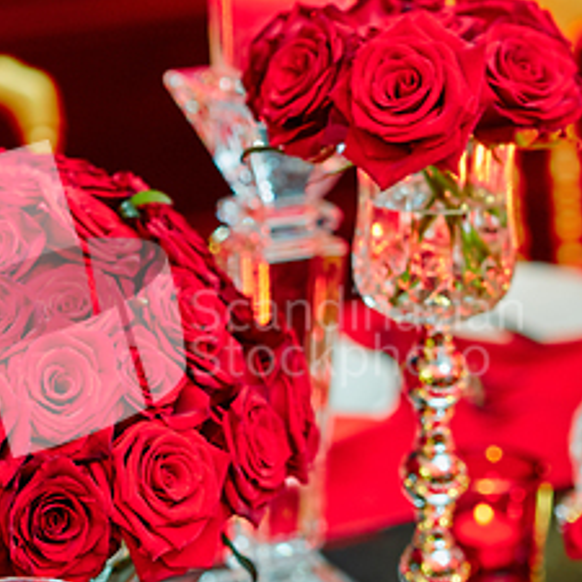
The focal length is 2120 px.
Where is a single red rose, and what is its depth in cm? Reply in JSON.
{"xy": [409, 97], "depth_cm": 92.2}
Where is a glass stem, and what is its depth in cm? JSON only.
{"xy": [435, 526], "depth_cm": 102.0}
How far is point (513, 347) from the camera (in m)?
1.497
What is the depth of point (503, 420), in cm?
139.2
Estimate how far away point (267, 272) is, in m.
1.139
